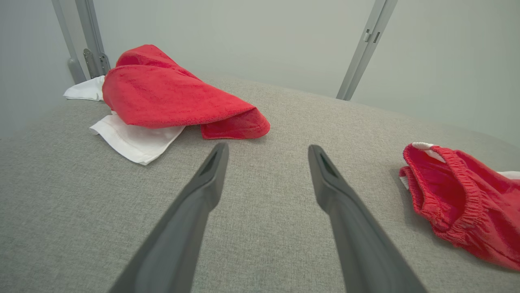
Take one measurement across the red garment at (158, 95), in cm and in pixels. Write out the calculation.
Actual size ≈ 15.5 cm
Endpoints: (113, 68), (228, 138)
Apparent size = √((228 - 113)² + (138 - 68)²) = 135 px
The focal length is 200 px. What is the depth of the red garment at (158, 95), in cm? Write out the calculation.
Distance = focal length × actual size / apparent size = 200 × 15.5 / 135 = 23.0 cm
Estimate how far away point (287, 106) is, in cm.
36.6
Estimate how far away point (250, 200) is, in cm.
20.3
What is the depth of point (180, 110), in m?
0.221
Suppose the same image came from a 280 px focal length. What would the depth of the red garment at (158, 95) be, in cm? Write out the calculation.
Distance = focal length × actual size / apparent size = 280 × 15.5 / 135 = 32.1 cm
